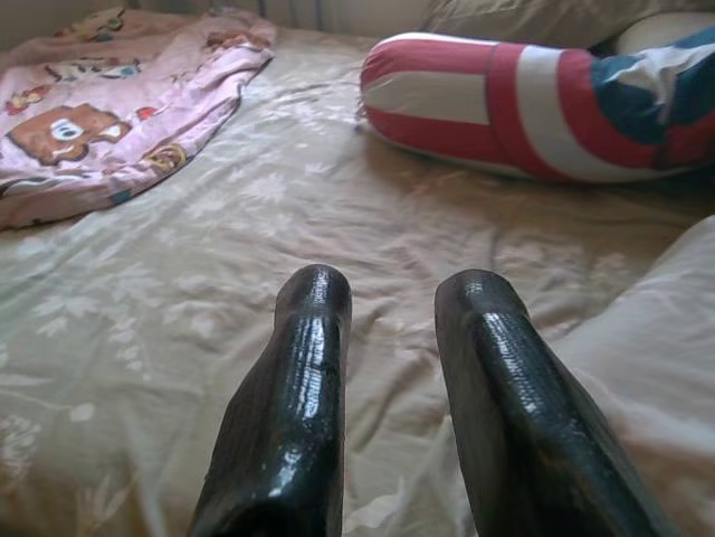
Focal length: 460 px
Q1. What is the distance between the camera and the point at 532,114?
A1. about 687 millimeters

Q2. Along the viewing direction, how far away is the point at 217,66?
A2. about 1056 millimeters

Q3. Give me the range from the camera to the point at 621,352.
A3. about 388 millimeters

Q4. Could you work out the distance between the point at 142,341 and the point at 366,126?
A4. about 642 millimeters

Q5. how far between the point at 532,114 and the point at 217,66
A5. about 744 millimeters

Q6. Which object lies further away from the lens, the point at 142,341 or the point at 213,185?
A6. the point at 213,185

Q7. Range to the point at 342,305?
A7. about 86 millimeters

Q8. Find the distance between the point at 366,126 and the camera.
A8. about 953 millimeters

